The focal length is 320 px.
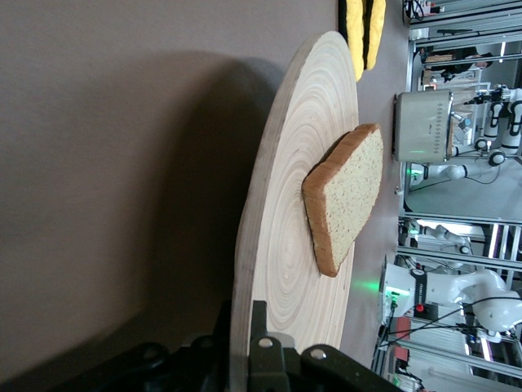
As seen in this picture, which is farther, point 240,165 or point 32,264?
point 240,165

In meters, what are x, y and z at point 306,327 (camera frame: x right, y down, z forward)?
(0.037, 0.110, 0.271)

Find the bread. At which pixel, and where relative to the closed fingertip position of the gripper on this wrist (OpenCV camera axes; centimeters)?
(346, 196), offset (8.5, -6.5, 12.0)

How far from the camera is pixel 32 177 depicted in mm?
95

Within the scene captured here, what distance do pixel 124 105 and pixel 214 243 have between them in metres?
0.092

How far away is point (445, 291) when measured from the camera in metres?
1.057

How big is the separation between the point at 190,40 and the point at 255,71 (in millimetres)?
69

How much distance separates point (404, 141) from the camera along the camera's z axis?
109.9cm

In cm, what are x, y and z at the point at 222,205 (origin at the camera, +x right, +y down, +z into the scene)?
(-2.5, 0.4, 19.1)

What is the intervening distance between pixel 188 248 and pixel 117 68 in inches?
3.56

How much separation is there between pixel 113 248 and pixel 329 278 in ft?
0.820

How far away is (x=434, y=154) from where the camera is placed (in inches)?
42.18

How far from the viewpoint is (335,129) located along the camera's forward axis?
0.920 ft

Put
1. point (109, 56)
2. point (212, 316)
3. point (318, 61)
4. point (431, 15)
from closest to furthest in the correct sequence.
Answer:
point (109, 56)
point (212, 316)
point (318, 61)
point (431, 15)

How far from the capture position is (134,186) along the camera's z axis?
0.428 ft

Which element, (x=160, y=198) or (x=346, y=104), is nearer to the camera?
(x=160, y=198)

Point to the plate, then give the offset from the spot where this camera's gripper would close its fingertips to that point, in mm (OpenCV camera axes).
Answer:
[294, 205], offset (33, -58, 76)

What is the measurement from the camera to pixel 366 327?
86.7 cm

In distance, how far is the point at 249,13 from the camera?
20.1 centimetres
